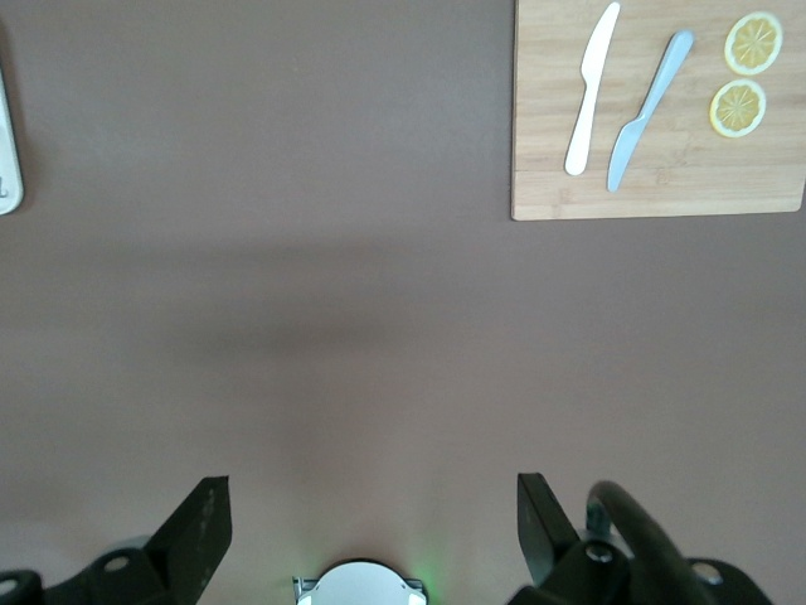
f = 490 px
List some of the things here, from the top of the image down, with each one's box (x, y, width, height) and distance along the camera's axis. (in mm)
- wooden cutting board: [513, 0, 293, 221]; 550 mm
- white knife: [564, 3, 57, 173]; 521 mm
- lemon slice: [724, 11, 59, 65]; 516 mm
- light blue knife: [607, 30, 87, 162]; 516 mm
- white plastic object: [0, 71, 23, 143]; 556 mm
- lemon slice: [710, 79, 56, 60]; 533 mm

